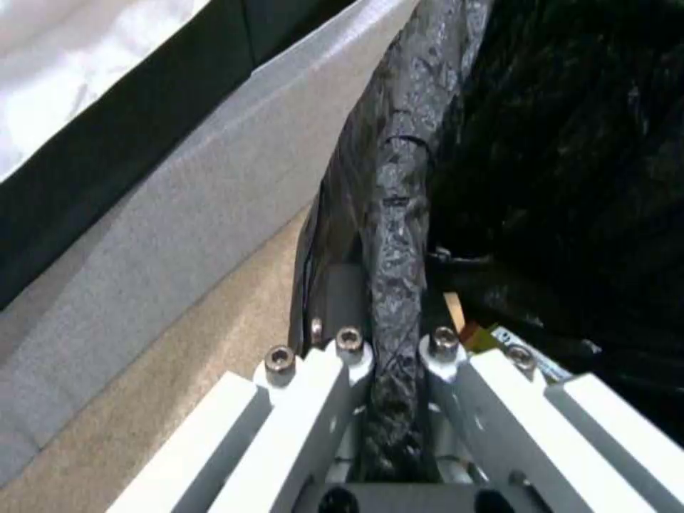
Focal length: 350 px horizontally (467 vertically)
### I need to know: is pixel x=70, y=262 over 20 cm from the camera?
Yes.

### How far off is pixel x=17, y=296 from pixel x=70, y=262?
Approx. 5.0 cm.

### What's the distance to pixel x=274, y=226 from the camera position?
Approx. 53.0 cm.

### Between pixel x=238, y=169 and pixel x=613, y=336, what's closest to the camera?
Pixel x=613, y=336.

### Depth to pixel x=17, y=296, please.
Approx. 27.5 cm.

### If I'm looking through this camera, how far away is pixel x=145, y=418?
Approx. 41.5 cm.

